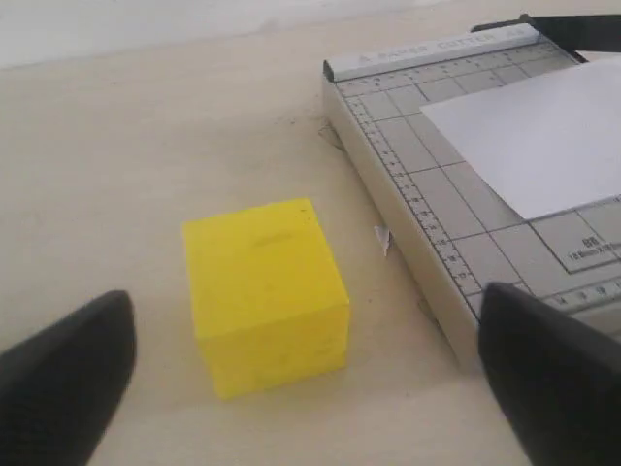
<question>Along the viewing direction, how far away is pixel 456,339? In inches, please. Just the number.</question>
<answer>8.7</answer>
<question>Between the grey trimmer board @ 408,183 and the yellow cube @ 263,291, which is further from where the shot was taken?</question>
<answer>grey trimmer board</answer>
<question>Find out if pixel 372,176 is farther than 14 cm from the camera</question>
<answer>yep</answer>
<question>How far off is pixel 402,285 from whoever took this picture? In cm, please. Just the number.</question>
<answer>25.8</answer>
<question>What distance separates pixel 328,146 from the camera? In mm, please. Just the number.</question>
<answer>343</answer>
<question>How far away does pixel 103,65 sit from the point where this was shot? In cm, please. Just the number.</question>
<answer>42.9</answer>
